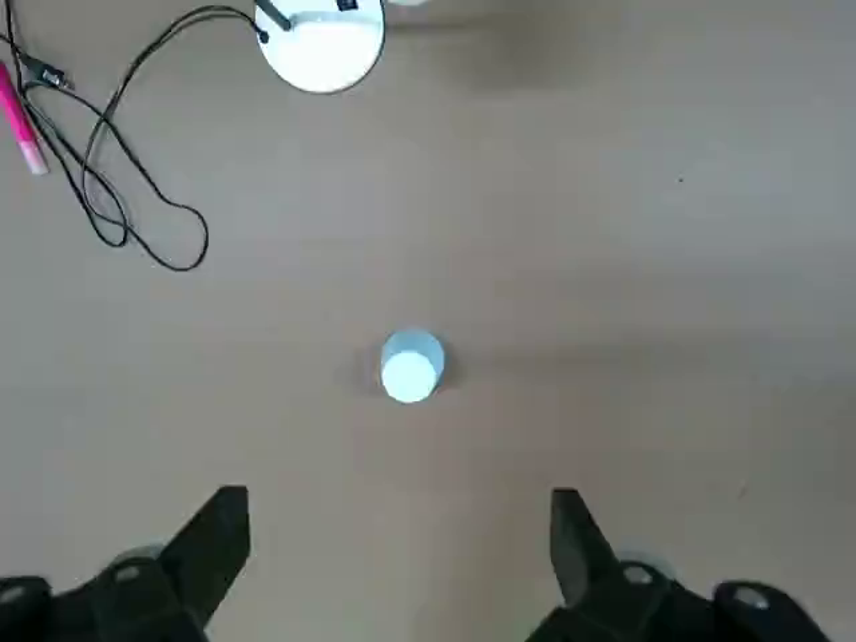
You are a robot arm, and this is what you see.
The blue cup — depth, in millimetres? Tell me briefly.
549 millimeters from the camera.
